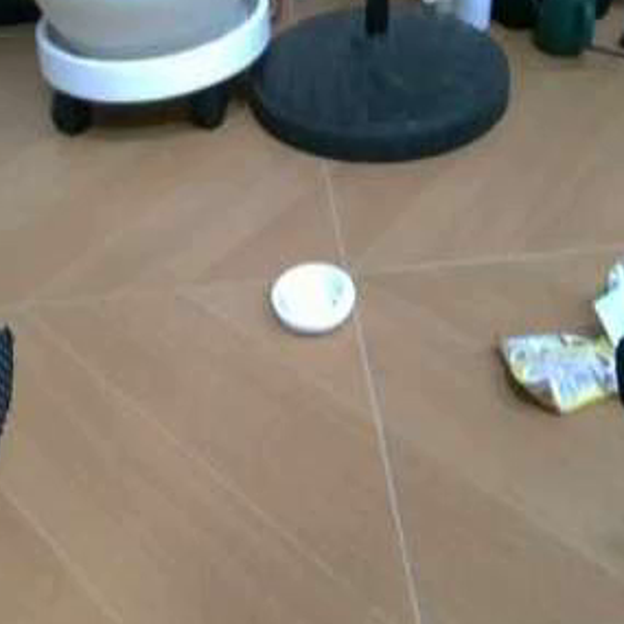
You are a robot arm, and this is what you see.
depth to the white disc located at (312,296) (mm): 803
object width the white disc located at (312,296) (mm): 96
